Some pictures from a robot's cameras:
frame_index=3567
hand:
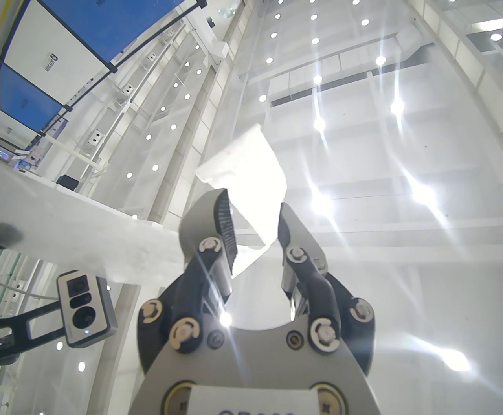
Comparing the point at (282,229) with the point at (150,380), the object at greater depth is the point at (282,229).
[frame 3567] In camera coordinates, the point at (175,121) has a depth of 20.9 feet.
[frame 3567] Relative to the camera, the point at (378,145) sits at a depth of 14.9 feet.
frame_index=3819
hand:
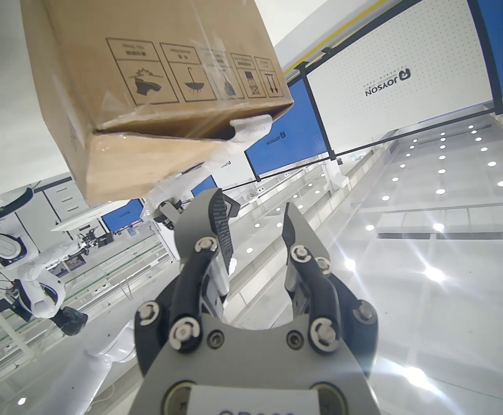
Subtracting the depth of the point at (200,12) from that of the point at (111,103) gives -0.2 feet.
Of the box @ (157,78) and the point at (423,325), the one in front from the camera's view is the box @ (157,78).
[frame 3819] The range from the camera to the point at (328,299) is 0.2 feet.
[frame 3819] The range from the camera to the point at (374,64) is 5.6 feet.
